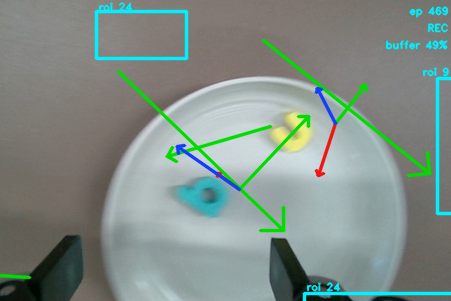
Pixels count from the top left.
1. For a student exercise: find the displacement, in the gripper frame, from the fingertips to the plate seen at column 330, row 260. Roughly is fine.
right by 11 cm, down by 4 cm, forward by 6 cm
